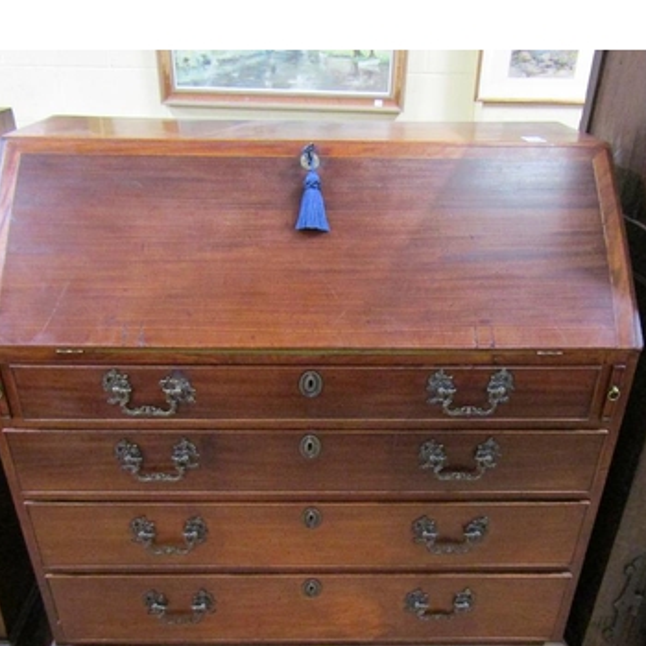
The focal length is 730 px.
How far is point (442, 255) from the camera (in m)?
1.074
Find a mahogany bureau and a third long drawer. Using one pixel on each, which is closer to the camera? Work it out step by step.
Mahogany bureau: at (307, 390), depth ≈ 104.7 cm
Third long drawer: at (309, 534), depth ≈ 117.3 cm
Depths: 104.7 < 117.3
Closer: mahogany bureau
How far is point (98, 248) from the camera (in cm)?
106.1
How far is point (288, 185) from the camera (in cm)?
110.1
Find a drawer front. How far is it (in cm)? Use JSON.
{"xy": [307, 464], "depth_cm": 111.2}
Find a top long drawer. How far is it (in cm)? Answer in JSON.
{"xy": [305, 392], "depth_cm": 104.9}
